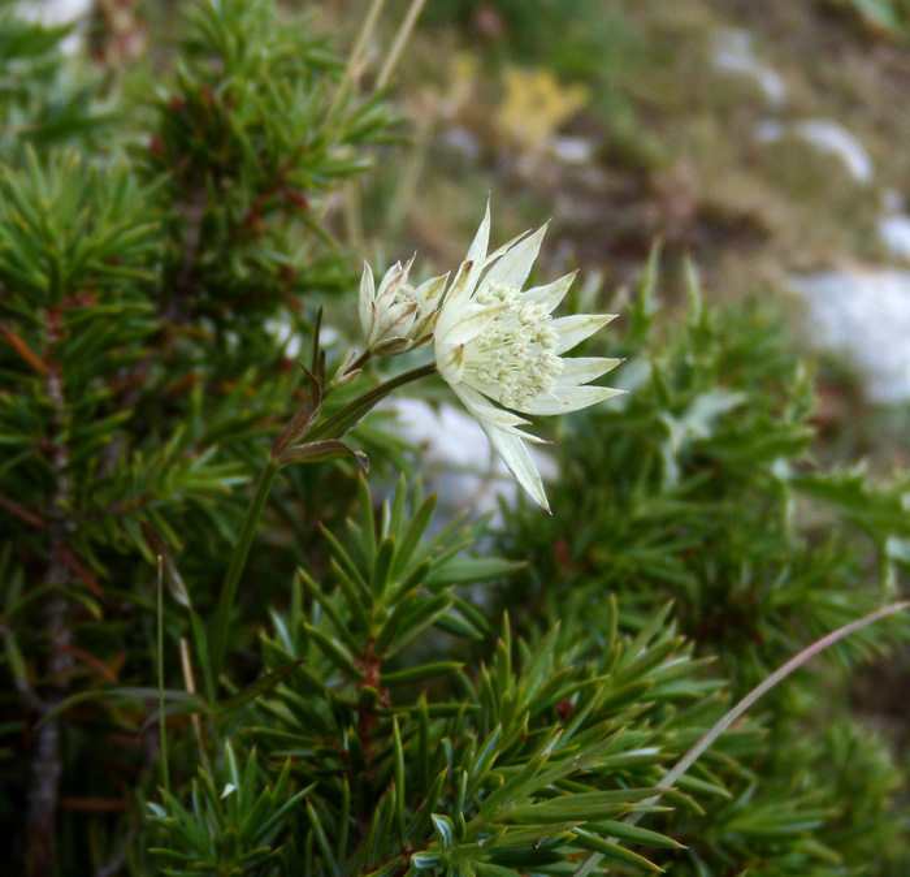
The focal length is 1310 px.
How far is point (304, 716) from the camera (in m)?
0.15
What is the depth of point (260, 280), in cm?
19.1
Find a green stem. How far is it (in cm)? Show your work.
Location: (264, 491)
Endpoints: (212, 678), (430, 363)
Span in the image = √((430 − 212)² + (678 − 363)²) = 383 px
Actual span ≈ 3.9 cm
Depth = focal length × actual span ÷ span in the image = 1310 × 3.9 ÷ 383 = 13.3 cm
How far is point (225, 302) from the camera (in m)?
0.19
